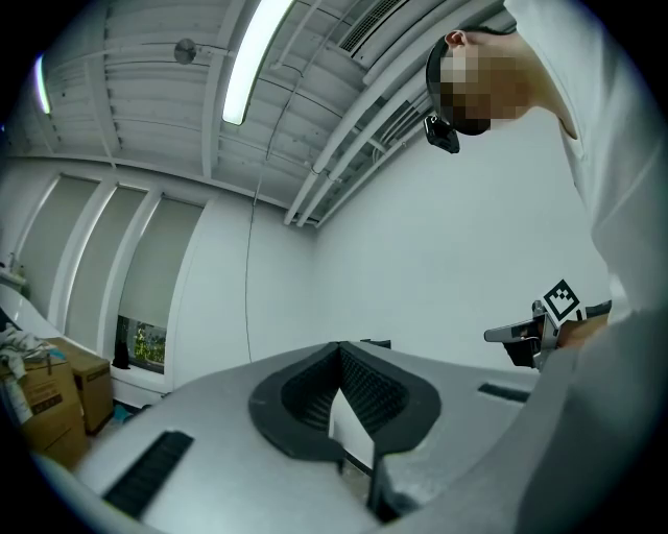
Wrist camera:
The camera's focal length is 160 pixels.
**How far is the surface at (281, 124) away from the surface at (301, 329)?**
About 2.24 meters.

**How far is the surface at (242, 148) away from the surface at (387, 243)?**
About 1.88 meters.

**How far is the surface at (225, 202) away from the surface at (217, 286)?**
About 1.12 meters.

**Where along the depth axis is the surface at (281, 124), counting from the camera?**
About 1.23 meters.

